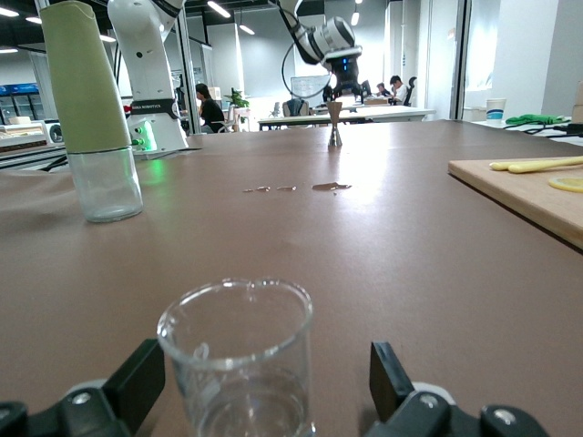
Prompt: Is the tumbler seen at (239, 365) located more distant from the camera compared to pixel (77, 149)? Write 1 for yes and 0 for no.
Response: 0

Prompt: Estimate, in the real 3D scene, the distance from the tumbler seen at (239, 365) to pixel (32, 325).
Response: approximately 16.5 centimeters

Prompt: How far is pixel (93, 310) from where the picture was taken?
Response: approximately 23.2 centimeters

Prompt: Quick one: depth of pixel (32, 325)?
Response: approximately 22.0 centimeters

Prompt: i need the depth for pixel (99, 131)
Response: approximately 39.5 centimeters

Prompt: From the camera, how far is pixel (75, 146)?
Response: approximately 39.3 centimeters

